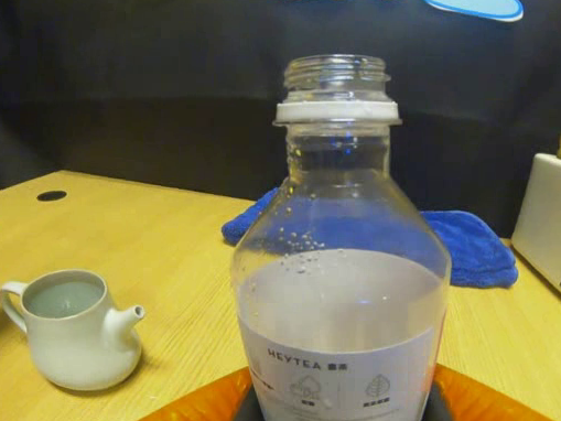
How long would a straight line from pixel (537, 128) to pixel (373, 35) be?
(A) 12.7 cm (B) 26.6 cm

B

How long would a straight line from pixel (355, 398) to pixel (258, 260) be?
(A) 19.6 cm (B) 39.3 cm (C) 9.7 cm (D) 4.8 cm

D

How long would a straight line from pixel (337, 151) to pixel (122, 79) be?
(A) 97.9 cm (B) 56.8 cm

B

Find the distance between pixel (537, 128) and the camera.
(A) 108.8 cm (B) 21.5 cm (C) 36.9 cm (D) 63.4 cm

C

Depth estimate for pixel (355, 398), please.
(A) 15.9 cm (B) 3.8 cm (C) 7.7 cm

C

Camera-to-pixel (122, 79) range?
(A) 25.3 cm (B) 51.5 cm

B

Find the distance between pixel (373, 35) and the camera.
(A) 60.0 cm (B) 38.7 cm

B

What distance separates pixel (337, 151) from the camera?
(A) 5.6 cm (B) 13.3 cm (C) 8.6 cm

C

